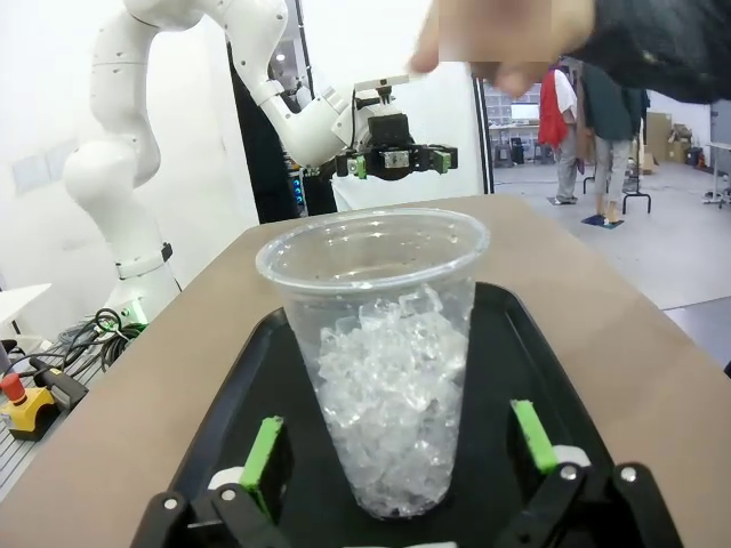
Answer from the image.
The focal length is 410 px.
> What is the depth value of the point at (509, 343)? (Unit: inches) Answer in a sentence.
The point at (509, 343) has a depth from the camera of 13.3 in.
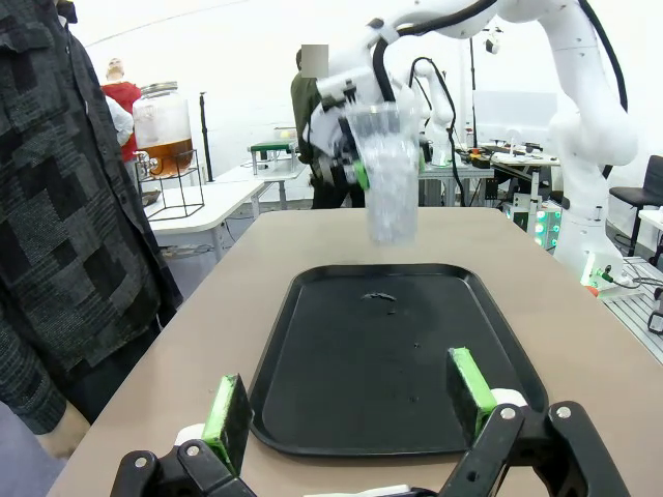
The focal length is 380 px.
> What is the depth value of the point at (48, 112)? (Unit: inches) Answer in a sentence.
The point at (48, 112) has a depth from the camera of 12.5 in.
